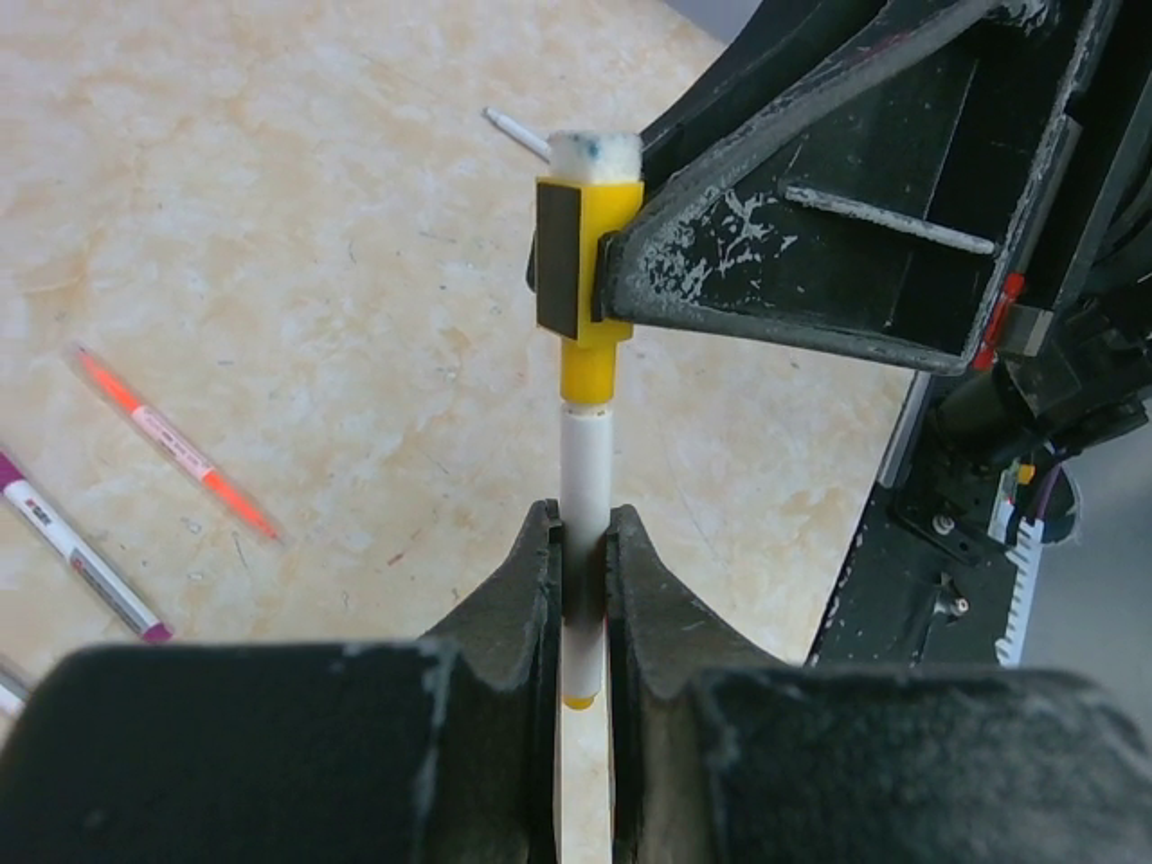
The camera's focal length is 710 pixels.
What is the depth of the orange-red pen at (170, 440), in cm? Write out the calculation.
True size ≈ 14.3 cm
Opposite edges: (73, 351), (276, 537)
Apparent size = √((276 - 73)² + (537 - 351)²) = 275 px
Distance from the camera = focal length · true size / apparent size = 710 · 14.3 / 275 = 36.9 cm
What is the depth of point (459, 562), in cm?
36.8
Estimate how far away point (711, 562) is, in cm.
41.3
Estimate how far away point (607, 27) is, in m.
0.602
